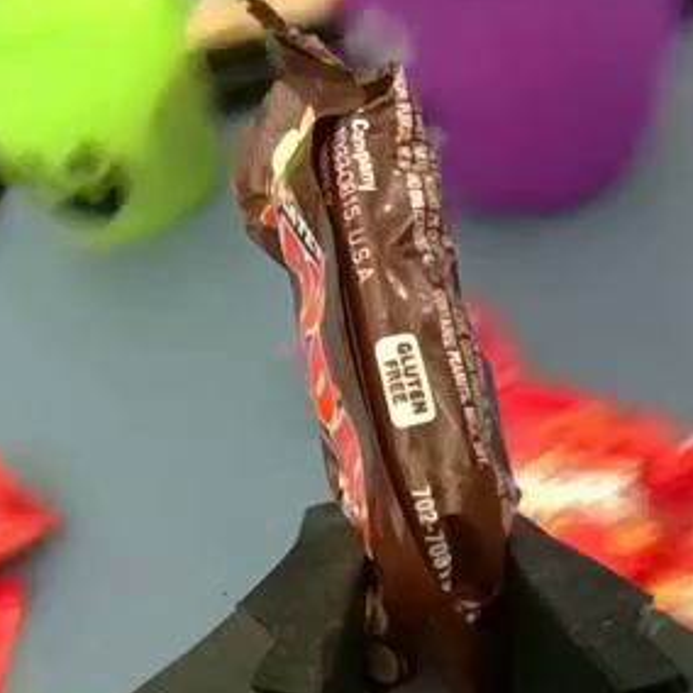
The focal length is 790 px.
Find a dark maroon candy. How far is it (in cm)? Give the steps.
Location: (381, 389)
Edges: (312, 394), (480, 352)
Apparent size = sqrt((480 - 312)**2 + (394 - 352)**2) = 173 px
True size ~ 2.0 cm
Distance = focal length * true size / apparent size = 790 * 2.0 / 173 = 9.1 cm
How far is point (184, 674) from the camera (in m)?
0.063
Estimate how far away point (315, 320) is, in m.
0.093
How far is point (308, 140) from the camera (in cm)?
8.9
